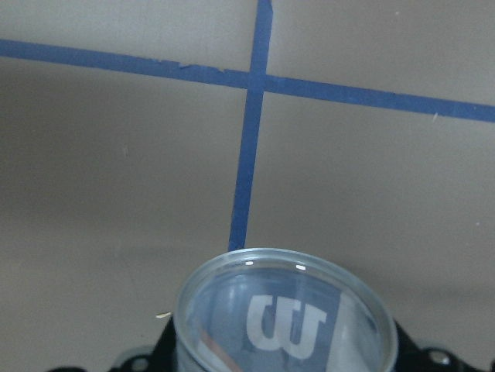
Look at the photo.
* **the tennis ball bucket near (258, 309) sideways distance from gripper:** 0.3 in to the left
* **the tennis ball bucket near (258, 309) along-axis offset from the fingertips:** 0.6 in
